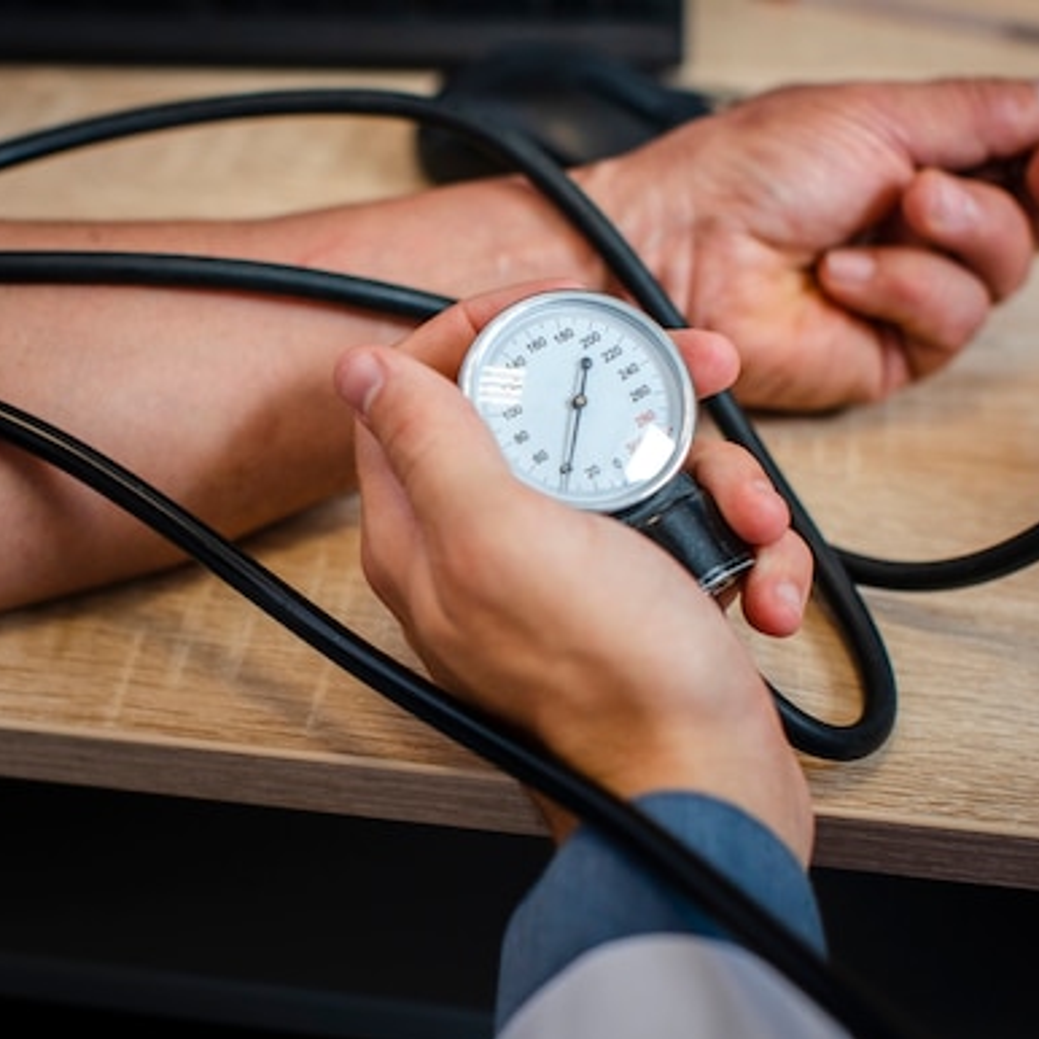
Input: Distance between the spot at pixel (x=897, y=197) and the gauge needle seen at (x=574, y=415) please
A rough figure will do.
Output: about 14 cm
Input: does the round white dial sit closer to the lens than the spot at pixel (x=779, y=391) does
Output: yes
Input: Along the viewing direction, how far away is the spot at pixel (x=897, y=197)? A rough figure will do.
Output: about 58 cm
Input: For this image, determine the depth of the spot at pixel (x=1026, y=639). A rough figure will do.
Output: about 52 cm
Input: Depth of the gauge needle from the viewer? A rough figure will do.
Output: about 49 cm
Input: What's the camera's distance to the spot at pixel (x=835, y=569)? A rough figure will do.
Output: about 52 cm
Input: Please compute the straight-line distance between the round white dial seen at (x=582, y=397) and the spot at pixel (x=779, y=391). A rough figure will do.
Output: about 10 cm
